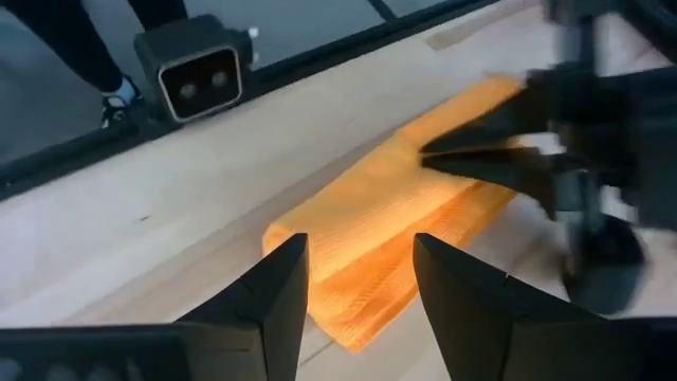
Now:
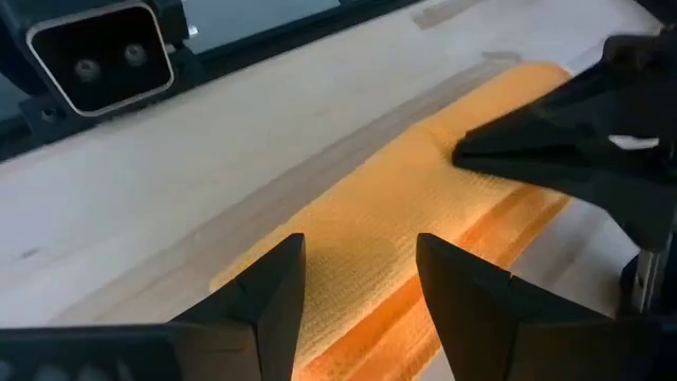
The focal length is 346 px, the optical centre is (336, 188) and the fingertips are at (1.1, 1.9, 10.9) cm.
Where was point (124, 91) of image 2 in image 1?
[207, 104]
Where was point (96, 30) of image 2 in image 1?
[198, 64]
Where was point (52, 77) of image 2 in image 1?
[166, 97]
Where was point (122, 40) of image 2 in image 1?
[212, 70]
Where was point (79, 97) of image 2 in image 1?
[179, 109]
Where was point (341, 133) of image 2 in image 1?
[362, 138]
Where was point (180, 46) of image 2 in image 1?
[244, 68]
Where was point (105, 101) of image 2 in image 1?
[194, 111]
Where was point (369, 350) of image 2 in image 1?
[372, 290]
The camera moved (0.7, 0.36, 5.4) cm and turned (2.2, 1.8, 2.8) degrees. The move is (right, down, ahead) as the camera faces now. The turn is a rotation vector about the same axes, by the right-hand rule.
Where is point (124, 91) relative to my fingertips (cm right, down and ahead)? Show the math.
In image 1: (207, 104)
Lens distortion: small
With the camera's turn undone = (207, 104) rotated by (-2.2, -1.8, -2.8) degrees = (192, 124)
Parallax in x = 192 - 124 = 68 px
Pixels from centre = 192 - 336 = -144 px
Depth = (focal length * move right - pixels from centre * move ahead) / parallax = (346 * 0.7 - (-144) * 5.4) / 68 = (242.2 - (-777.6)) / 68 = 1019.8 / 68 = 15.0 cm
Right of the camera = (x - centre x) * depth / focal length = (124 - 336) * 15.0 / 346 = -9.2 cm
Down from the camera = (y - centre y) * depth / focal length = (91 - 188) * 15.0 / 346 = -4.2 cm
Offset = (right, down, depth) - fingertips = (-9.2, -4.2, 15.0) - (1.1, 1.9, 10.9) = (-10.3, -6.1, 4.1) cm
Between the fingers? no
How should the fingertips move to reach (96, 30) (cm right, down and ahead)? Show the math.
In image 1: (198, 64)
Lens distortion: small
With the camera's turn undone = (198, 64) rotated by (-2.2, -1.8, -2.8) degrees = (181, 84)
Parallax in x = 181 - 96 = 85 px
Pixels from centre = 181 - 336 = -155 px
Depth = (focal length * move right - pixels from centre * move ahead) / parallax = (346 * 0.7 - (-155) * 5.4) / 85 = (242.2 - (-837)) / 85 = 1079.2 / 85 = 12.7 cm
Right of the camera = (x - centre x) * depth / focal length = (96 - 336) * 12.7 / 346 = -8.8 cm
Down from the camera = (y - centre y) * depth / focal length = (30 - 188) * 12.7 / 346 = -5.8 cm
Offset = (right, down, depth) - fingertips = (-8.8, -5.8, 12.7) - (1.1, 1.9, 10.9) = (-9.9, -7.7, 1.8) cm
Between the fingers? no
